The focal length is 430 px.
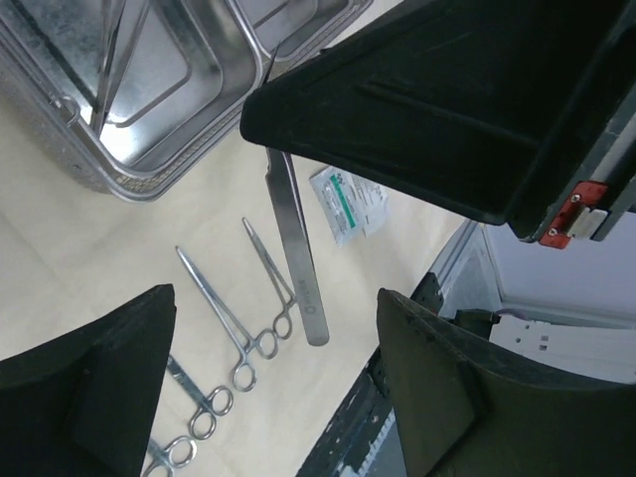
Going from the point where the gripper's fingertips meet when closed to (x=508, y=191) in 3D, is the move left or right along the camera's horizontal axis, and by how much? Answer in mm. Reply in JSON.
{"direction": "right", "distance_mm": 67}

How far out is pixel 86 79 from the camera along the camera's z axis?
286 mm

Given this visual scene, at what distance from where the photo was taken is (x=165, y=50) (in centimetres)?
33.0

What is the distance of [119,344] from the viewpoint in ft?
0.308

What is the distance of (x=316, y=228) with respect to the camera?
48.4 cm

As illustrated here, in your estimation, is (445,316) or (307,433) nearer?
(307,433)

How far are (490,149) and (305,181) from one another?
1.156 ft

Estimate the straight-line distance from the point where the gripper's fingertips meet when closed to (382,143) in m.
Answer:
0.061

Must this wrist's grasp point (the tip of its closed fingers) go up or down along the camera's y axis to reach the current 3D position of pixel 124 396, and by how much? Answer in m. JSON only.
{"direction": "down", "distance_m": 0.018}

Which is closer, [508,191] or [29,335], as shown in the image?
[508,191]

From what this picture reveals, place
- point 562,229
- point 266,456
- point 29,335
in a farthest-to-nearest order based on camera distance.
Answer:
point 266,456
point 29,335
point 562,229

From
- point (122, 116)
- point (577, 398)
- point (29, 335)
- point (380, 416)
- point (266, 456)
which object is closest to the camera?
point (577, 398)

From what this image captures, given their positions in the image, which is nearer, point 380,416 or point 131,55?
point 131,55

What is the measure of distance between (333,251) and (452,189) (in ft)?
1.254

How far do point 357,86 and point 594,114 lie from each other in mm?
56

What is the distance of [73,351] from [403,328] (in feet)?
0.260

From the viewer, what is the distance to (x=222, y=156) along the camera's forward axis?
382mm

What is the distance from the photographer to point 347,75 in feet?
0.382

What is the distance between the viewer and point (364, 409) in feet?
1.889

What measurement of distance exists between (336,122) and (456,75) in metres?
0.033

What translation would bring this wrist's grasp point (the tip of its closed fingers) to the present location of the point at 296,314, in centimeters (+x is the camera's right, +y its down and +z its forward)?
(-0.9, 6.4, 32.0)

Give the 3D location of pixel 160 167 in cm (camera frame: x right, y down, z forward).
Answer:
(-11.0, -4.9, 29.0)

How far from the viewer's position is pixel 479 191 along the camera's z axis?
0.415 feet

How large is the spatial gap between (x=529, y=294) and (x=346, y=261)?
52.7cm

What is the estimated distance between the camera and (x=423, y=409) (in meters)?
0.101

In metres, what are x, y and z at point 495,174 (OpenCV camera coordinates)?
(0.049, -0.018, 0.125)

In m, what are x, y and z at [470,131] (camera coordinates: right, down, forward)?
(0.042, -0.029, 0.122)
